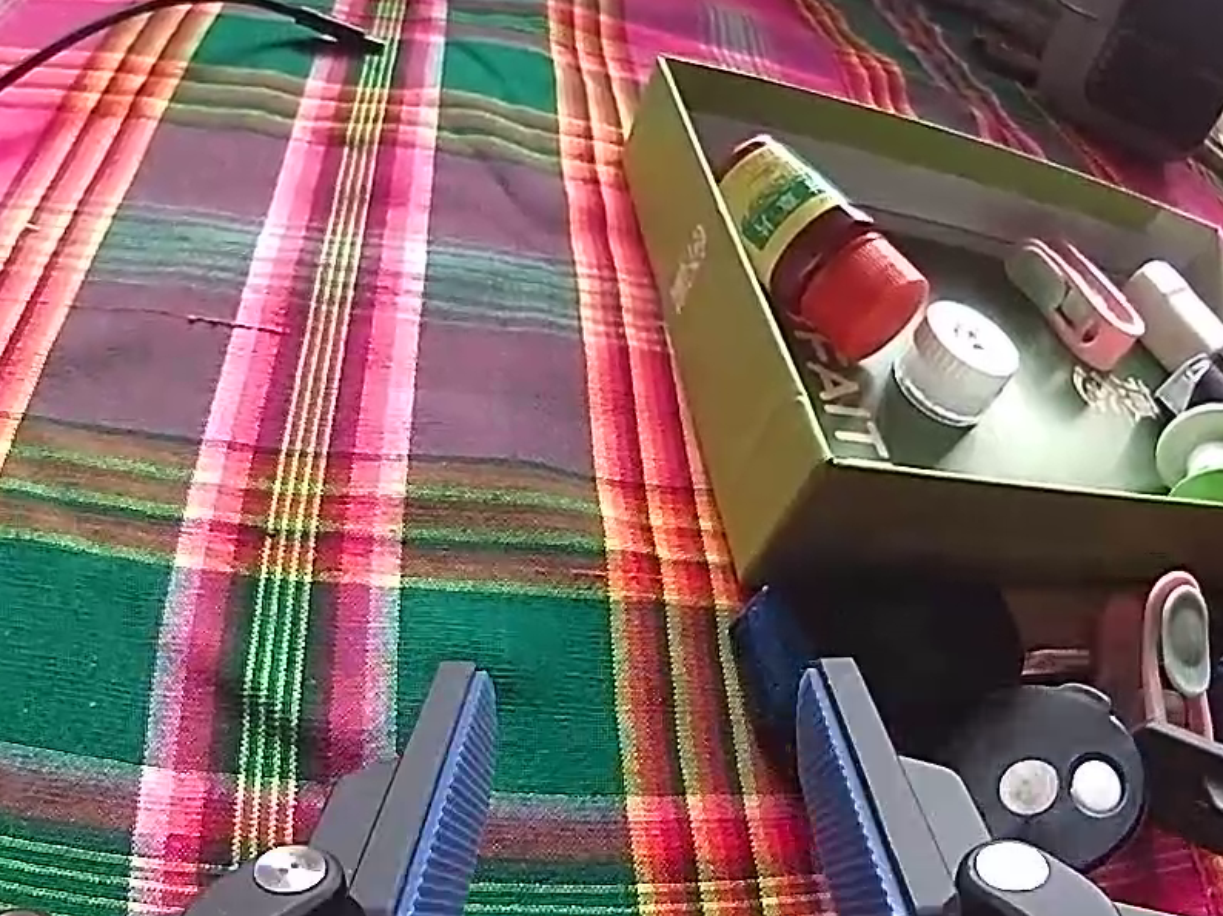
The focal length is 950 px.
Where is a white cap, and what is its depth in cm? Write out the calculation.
Position in the image: (952, 365)
Edges: (911, 335), (999, 393)
Apparent size = sqrt((999 - 911)**2 + (393 - 335)**2) = 105 px
True size ~ 2.6 cm
Depth = focal length * true size / apparent size = 950 * 2.6 / 105 = 23.5 cm
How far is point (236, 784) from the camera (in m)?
0.125
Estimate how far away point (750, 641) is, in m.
0.160
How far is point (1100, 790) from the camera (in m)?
0.143
